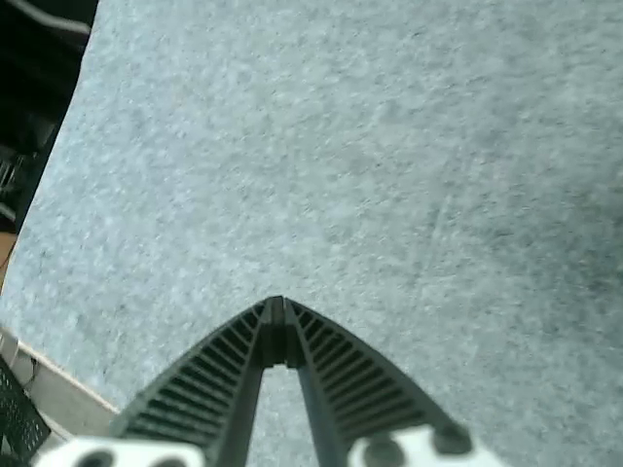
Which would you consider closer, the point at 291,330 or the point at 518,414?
the point at 291,330

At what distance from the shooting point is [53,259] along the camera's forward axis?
415 mm

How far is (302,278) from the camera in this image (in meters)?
0.333

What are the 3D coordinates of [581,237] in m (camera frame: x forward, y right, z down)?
(0.277, 0.171, 0.002)

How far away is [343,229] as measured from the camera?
32.8 cm

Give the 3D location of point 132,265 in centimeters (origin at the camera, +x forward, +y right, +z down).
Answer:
(38.5, -15.4, 2.7)

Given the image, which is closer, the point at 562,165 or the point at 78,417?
the point at 562,165

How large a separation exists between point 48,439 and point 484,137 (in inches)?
54.08

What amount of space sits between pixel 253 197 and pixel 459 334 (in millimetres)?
186

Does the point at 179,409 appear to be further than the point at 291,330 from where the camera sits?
No

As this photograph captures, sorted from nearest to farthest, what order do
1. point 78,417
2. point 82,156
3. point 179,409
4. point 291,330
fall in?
point 179,409, point 291,330, point 82,156, point 78,417

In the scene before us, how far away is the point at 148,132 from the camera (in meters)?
0.402

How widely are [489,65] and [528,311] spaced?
171mm

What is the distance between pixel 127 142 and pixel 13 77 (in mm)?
979

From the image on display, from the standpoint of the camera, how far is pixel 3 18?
1004 millimetres

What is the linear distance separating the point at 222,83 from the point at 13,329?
0.305 m

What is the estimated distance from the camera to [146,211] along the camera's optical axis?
389 mm

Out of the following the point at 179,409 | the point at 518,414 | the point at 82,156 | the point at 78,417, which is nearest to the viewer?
the point at 179,409

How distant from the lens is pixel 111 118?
419 millimetres

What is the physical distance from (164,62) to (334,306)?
0.274 meters

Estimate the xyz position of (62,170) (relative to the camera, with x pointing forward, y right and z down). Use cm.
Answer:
(43.0, -24.1, -6.2)

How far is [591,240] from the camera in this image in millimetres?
274

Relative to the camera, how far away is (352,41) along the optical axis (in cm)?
34.8
